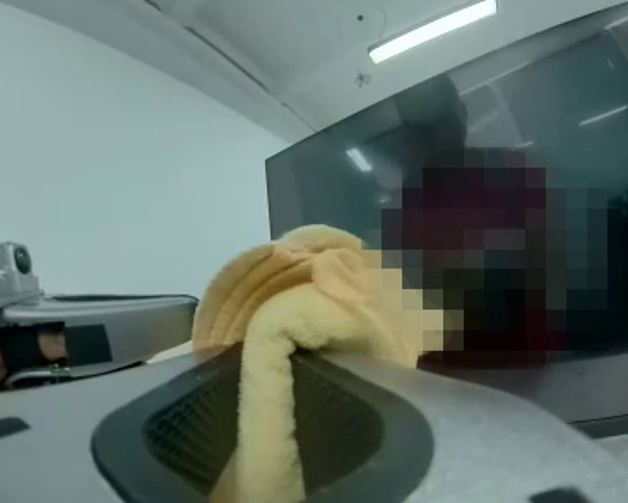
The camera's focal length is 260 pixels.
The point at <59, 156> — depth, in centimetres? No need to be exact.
80
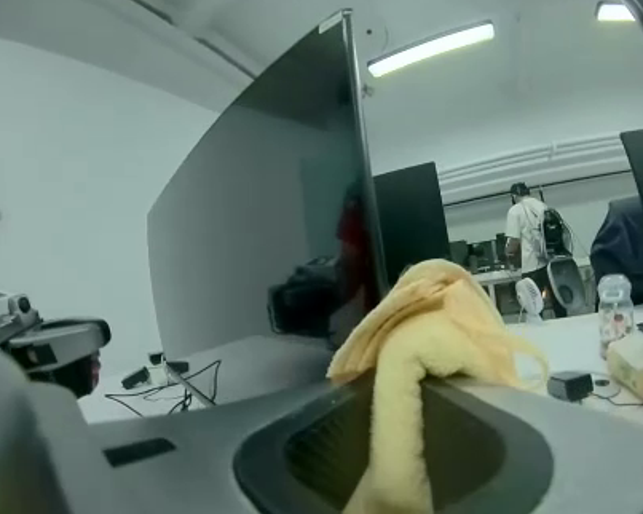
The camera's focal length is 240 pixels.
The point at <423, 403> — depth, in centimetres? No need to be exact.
8
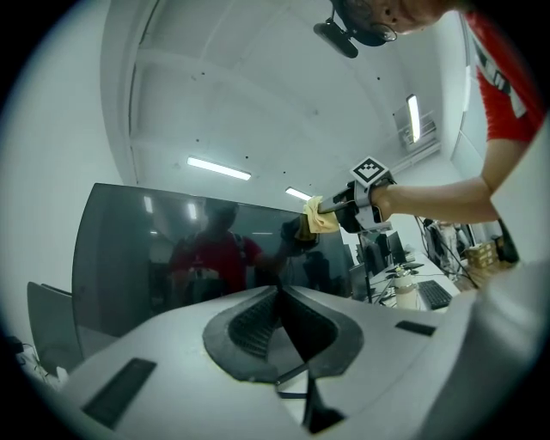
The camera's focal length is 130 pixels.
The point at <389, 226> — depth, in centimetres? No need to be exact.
21
